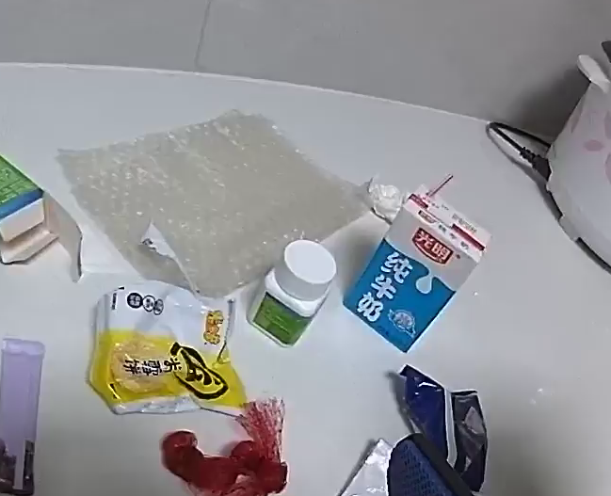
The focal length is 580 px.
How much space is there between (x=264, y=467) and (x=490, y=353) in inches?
9.66

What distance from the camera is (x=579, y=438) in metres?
0.45

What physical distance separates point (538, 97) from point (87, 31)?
23.46 inches

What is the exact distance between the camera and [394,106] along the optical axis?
0.71 meters

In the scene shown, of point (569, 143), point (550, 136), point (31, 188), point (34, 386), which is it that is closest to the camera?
point (34, 386)

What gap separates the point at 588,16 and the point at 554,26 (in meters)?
0.06

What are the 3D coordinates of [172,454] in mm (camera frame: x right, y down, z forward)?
(-74, 120, 315)

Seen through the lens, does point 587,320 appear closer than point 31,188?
No

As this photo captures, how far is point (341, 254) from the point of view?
1.612 feet

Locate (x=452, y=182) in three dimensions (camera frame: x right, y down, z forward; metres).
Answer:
(0.167, -0.074, 0.634)

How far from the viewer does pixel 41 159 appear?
45.1 centimetres

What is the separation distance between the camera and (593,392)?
49.8cm

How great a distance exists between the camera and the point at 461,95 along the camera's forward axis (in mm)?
729

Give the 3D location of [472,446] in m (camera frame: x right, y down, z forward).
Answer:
(0.122, 0.133, 0.377)

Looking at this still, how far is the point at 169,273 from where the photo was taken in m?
0.41

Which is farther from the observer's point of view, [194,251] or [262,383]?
[194,251]

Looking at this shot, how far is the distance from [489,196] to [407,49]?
0.628 feet

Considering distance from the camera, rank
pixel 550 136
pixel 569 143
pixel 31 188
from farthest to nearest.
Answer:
pixel 550 136
pixel 569 143
pixel 31 188

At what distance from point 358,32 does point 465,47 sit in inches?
5.76

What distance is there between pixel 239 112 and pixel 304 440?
1.139ft

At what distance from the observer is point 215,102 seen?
58.4 cm

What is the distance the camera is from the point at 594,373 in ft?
1.69

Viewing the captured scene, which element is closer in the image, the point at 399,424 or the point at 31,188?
the point at 31,188
